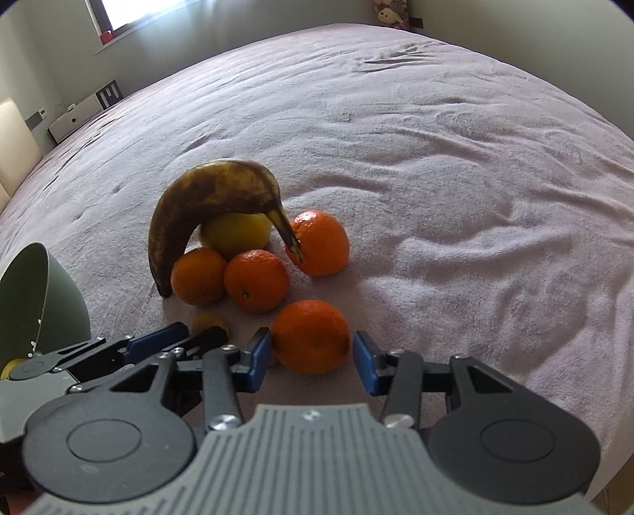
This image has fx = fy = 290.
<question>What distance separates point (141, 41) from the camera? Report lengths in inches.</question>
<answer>About 55.3in.</answer>
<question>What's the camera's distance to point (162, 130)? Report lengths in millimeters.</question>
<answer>Looks like 555mm.</answer>
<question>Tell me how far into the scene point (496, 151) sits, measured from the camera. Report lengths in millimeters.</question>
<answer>Somewhere near 277mm.</answer>
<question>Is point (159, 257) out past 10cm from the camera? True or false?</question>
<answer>True.</answer>
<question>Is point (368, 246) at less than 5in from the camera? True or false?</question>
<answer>False.</answer>
